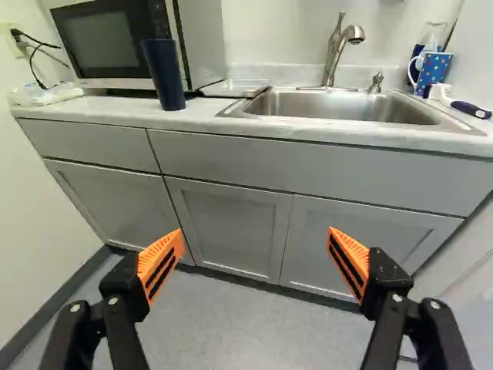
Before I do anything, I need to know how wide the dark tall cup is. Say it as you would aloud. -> seventy-six millimetres
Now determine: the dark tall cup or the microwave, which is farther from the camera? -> the microwave
